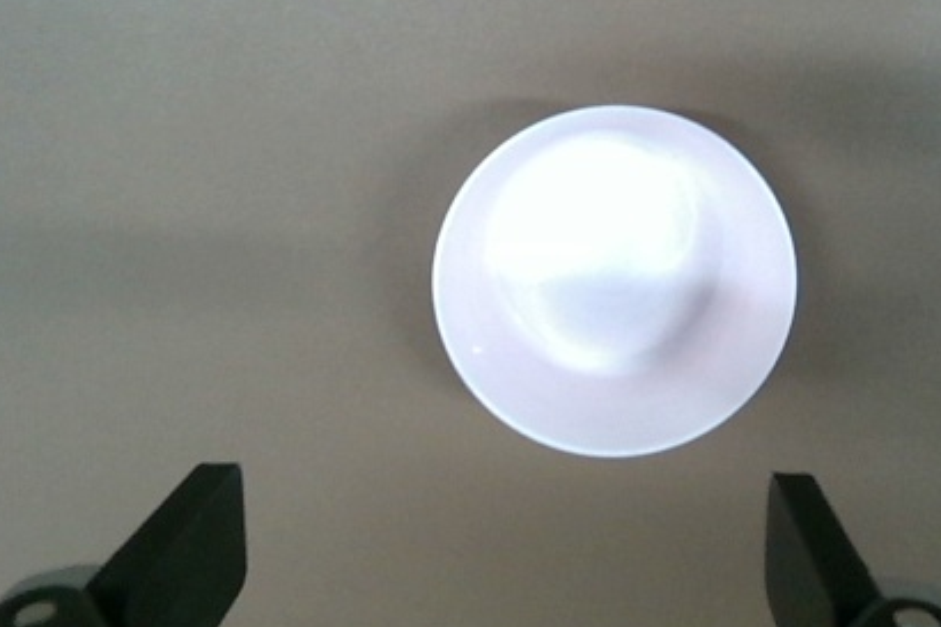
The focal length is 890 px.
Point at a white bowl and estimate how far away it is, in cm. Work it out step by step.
Location: (618, 279)
Endpoints: (434, 281), (797, 281)
Apparent size = 797 - 434 = 363 px
Actual size: about 12.2 cm
Depth = focal length * actual size / apparent size = 890 * 12.2 / 363 = 29.9 cm
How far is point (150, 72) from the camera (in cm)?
31.7
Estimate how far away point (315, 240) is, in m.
0.33
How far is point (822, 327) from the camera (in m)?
0.33
